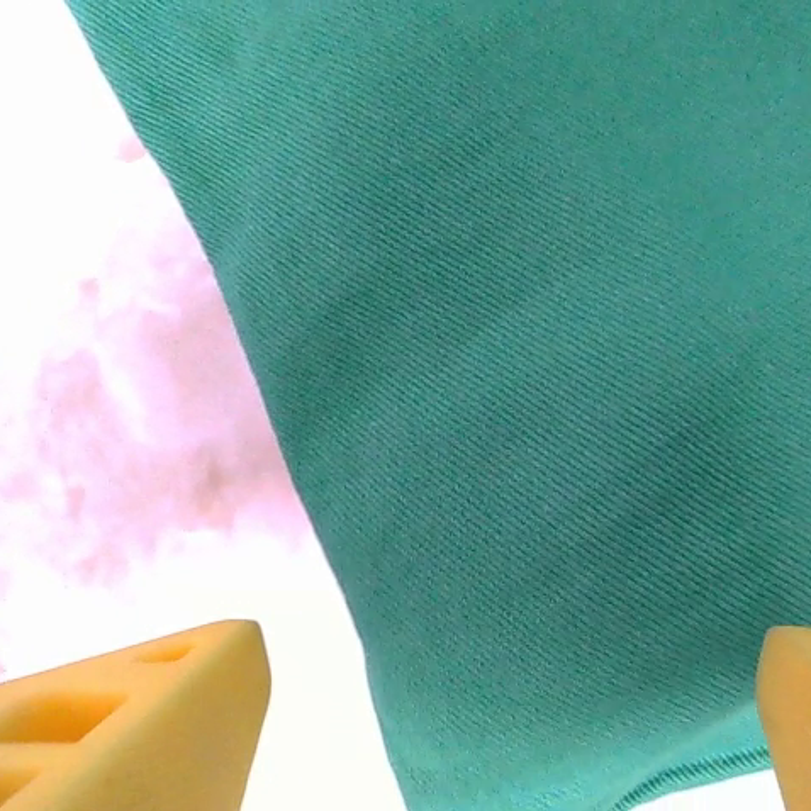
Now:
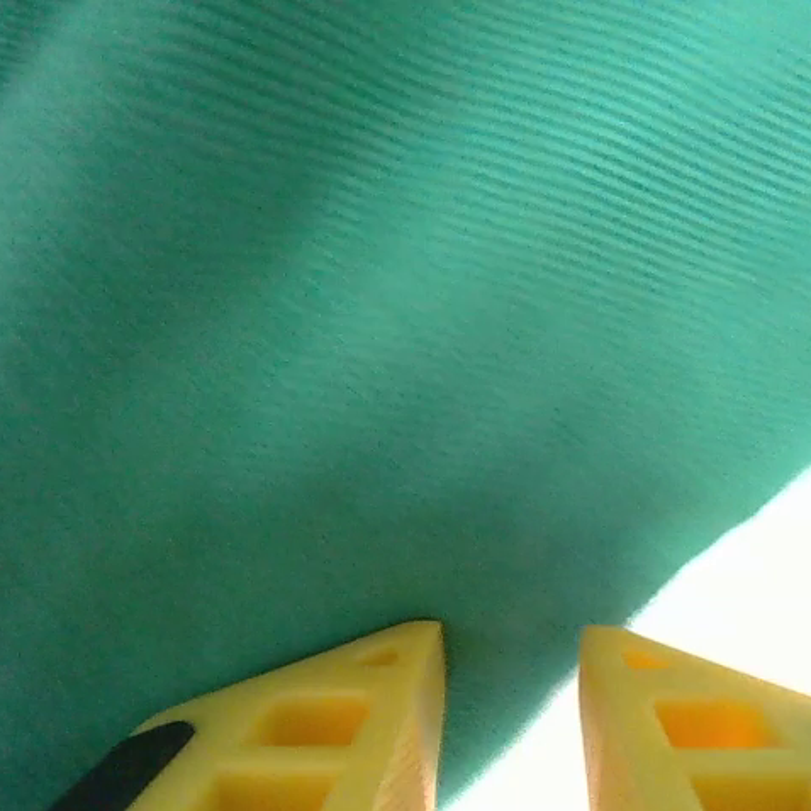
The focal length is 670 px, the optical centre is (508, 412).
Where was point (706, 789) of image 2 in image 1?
on the gripper
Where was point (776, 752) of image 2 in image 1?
on the gripper
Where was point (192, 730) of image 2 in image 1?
on the gripper
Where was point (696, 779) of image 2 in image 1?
on the gripper
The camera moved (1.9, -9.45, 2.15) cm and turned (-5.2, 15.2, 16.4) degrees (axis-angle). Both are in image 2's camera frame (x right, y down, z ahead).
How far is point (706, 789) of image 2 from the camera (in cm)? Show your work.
In image 1: it moves with the camera, so can't triangulate
Depth by eye ≈ 5.8 cm
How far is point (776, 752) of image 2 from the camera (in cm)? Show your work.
In image 1: it moves with the camera, so can't triangulate
Depth by eye ≈ 6.0 cm
